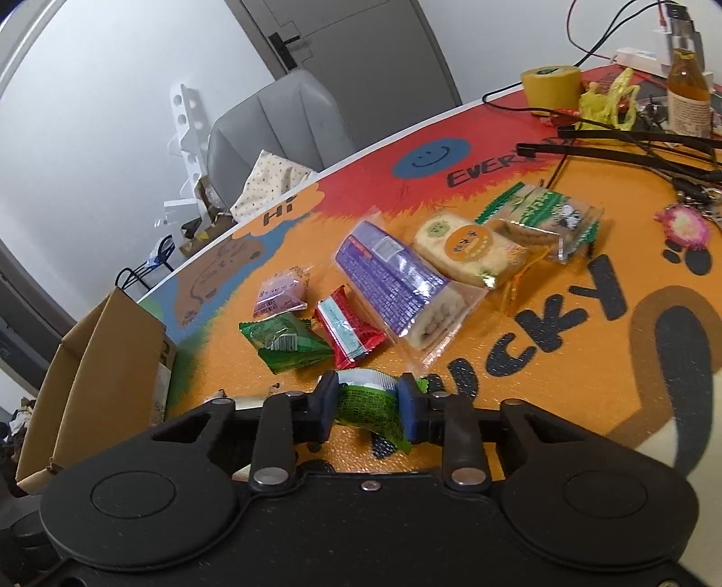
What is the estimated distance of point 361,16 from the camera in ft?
4.322

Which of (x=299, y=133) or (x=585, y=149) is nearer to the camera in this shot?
(x=585, y=149)

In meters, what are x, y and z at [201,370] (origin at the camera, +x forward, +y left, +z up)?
(0.288, 0.161, -0.069)

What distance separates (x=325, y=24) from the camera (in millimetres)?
1326

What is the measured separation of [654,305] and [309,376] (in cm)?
22.5

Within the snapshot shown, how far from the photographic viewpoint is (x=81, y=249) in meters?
1.803

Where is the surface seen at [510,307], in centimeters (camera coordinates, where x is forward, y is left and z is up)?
(18.8, -8.3, -0.6)

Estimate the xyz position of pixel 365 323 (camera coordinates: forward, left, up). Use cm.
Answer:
(21.9, 0.3, -1.6)

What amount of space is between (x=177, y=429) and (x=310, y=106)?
97.9cm

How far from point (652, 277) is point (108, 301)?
0.439 meters

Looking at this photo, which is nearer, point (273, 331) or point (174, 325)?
point (273, 331)

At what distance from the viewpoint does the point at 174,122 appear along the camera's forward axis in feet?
4.850

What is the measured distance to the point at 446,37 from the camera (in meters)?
1.306

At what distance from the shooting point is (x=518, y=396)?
0.153m

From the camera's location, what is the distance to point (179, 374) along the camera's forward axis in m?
0.303

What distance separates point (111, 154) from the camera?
1.476 metres

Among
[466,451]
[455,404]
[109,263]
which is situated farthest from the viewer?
[109,263]

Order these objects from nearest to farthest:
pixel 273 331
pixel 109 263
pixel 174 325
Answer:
pixel 273 331
pixel 174 325
pixel 109 263

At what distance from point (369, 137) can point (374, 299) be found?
1.832 m

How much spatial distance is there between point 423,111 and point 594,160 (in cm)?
177.9

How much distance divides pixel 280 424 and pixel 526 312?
0.156 meters

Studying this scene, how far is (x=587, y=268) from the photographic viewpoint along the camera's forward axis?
179mm

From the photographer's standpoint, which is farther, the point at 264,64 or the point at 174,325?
the point at 264,64
